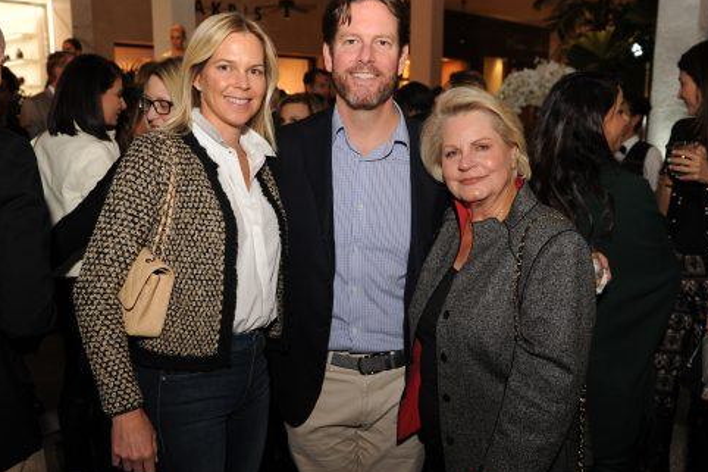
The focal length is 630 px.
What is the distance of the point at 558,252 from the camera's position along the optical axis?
1542 millimetres

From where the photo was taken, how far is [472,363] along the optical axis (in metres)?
1.67

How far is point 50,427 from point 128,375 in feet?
7.78

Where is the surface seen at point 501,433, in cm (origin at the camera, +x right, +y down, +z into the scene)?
(38, 50, 159)

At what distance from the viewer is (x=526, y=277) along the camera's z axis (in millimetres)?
1575

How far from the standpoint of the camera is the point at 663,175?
3.02 metres

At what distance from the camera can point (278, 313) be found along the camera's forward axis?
2.01 meters

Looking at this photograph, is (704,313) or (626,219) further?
(704,313)

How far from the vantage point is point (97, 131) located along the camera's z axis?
3.10m

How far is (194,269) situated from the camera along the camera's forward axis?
5.51ft

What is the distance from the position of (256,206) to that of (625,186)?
122 cm

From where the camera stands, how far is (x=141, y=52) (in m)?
11.6

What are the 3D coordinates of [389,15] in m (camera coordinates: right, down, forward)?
(0.11, -0.69, 1.98)

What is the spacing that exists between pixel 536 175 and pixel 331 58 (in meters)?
0.81

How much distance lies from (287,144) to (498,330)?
925 millimetres

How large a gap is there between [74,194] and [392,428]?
189cm

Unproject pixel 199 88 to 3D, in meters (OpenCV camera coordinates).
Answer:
(-0.46, -0.43, 1.86)

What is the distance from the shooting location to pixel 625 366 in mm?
2143

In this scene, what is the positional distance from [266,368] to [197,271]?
1.65 feet

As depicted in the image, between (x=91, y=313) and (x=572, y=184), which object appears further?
(x=572, y=184)

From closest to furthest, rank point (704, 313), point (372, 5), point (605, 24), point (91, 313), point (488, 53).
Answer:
1. point (91, 313)
2. point (372, 5)
3. point (704, 313)
4. point (605, 24)
5. point (488, 53)

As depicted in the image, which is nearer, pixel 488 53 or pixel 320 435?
pixel 320 435

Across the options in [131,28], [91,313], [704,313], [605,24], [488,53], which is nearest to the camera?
[91,313]
